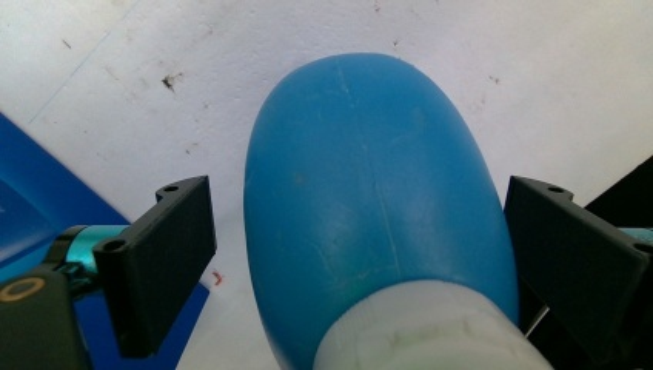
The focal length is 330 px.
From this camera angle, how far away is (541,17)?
0.681ft

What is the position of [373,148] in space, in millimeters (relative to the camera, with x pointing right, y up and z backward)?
(11, 8, -73)

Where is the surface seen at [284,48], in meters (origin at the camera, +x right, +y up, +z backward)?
(-0.025, 0.082, -0.202)

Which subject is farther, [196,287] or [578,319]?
[196,287]

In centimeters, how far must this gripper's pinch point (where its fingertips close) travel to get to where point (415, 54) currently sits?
13.8

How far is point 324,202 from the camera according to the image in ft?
0.23

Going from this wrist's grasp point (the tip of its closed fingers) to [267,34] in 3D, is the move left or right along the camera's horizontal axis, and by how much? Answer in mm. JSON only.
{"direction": "left", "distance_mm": 45}

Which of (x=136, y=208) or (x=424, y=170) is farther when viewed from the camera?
(x=136, y=208)

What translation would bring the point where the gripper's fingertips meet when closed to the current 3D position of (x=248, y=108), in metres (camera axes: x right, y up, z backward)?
(-0.059, 0.054, -0.098)

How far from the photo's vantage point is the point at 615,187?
0.24 m

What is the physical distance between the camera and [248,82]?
206mm

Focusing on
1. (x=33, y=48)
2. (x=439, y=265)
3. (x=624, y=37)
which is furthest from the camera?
(x=624, y=37)

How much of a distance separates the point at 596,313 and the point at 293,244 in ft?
0.22

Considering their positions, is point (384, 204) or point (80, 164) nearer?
point (384, 204)

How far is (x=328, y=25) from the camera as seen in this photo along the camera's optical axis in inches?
7.88

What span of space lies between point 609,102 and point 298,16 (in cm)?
21.6

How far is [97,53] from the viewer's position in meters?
0.20

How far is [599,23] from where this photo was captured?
0.21 m

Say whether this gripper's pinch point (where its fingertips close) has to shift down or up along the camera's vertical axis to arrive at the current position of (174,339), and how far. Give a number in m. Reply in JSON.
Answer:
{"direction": "down", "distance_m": 0.082}

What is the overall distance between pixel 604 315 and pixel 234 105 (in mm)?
197

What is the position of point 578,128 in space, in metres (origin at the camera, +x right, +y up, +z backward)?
(0.176, 0.039, -0.229)

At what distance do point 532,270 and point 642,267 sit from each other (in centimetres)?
3.1

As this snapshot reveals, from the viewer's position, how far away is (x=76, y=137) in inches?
8.17

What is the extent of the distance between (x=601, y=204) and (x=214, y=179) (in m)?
0.28

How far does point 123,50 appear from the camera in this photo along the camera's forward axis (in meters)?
0.20

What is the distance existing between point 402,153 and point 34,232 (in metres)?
0.19

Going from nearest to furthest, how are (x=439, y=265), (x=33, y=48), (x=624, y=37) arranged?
1. (x=439, y=265)
2. (x=33, y=48)
3. (x=624, y=37)
